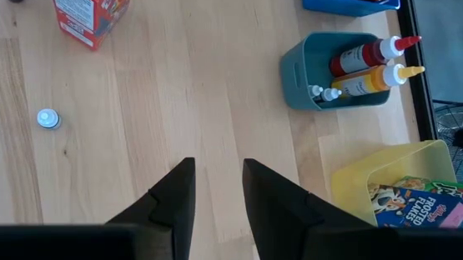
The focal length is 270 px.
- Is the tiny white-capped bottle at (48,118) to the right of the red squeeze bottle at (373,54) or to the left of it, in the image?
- Left
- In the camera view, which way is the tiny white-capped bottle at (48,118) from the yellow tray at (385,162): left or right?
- Left
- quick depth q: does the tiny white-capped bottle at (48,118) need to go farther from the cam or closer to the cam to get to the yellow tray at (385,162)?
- Farther
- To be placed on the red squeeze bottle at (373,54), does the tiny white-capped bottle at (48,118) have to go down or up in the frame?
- Up
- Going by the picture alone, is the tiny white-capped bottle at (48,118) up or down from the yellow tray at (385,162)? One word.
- Up
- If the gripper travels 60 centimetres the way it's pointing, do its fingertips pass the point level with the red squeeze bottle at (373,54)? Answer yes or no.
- Yes
